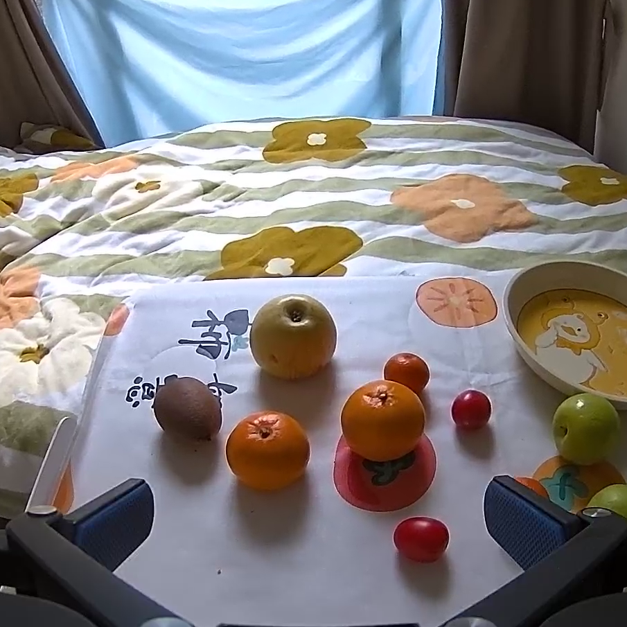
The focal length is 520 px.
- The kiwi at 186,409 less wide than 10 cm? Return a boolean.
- True
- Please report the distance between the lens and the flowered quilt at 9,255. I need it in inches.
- 39.0 in.
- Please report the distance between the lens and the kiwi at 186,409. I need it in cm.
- 38.7 cm.
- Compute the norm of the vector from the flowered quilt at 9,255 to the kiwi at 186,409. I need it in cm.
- 89.2 cm.
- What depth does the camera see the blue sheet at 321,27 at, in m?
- 1.406 m.
